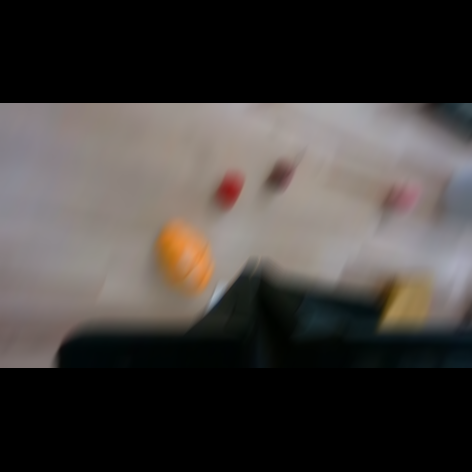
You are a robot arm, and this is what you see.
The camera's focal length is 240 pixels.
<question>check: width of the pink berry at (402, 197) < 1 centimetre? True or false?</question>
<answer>false</answer>
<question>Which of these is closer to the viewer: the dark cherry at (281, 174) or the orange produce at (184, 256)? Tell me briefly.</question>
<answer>Should be the orange produce.</answer>
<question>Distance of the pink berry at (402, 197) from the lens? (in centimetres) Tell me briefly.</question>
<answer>About 34.3 centimetres.</answer>
